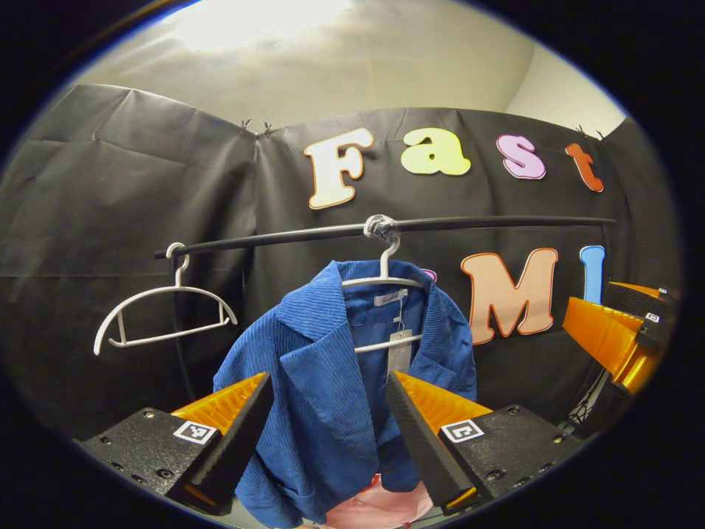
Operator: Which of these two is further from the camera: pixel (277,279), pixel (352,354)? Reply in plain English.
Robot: Pixel (277,279) is the farther one.
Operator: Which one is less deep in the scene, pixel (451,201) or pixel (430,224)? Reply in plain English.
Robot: I'd say pixel (430,224).
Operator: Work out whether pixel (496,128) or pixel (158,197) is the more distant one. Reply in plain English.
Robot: Pixel (496,128) is deeper.
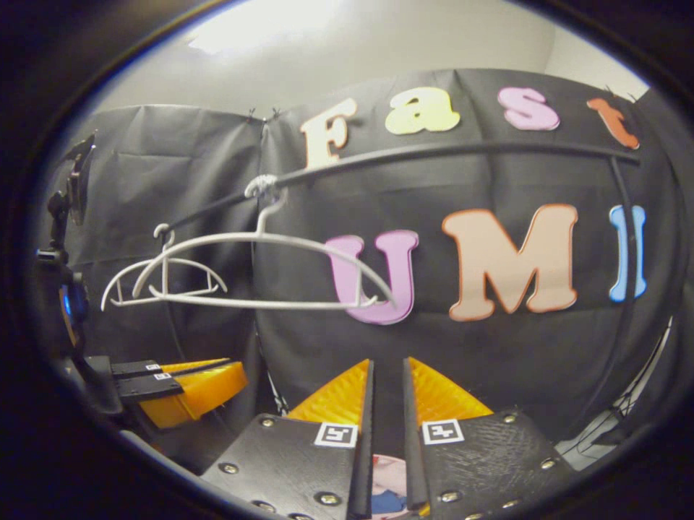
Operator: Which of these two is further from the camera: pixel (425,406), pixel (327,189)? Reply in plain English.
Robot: Pixel (327,189) is the farther one.
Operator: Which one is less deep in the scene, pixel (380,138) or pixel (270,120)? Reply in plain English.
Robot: I'd say pixel (380,138).
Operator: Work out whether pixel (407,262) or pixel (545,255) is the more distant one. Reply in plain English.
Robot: Pixel (407,262) is deeper.
